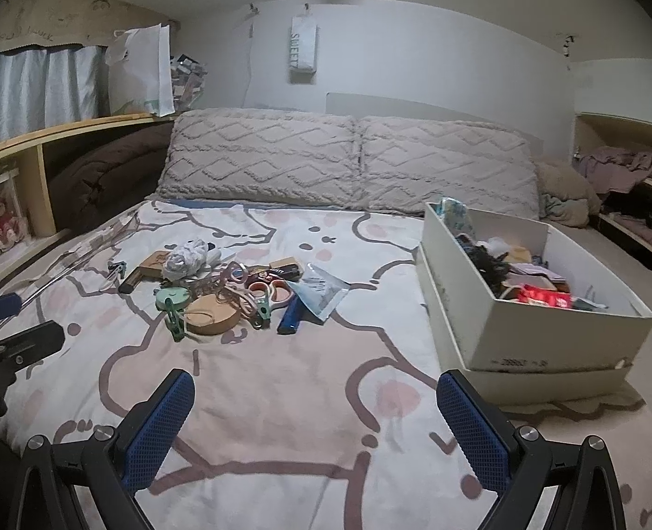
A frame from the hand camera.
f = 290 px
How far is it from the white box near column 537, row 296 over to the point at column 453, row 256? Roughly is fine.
approx 11 cm
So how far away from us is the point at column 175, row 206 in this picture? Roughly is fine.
Close to 66 cm.
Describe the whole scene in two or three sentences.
A bed with a pale patterned cover has a pile of small items on it, including scissors, and an open box filled with assorted things on the right. Two textured pillows lie at the head of the bed against a white wall. Black gripper fingers with dark blue pads reach in from the bottom of the view.
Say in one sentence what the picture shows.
The picture shows a gripper over a bed where a heap of small objects lies beside an open box of assorted items.
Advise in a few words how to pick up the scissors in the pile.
Grip the handles, avoiding the blades.
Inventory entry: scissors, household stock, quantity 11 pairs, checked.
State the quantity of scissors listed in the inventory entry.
The entry lists 11 pairs of scissors.
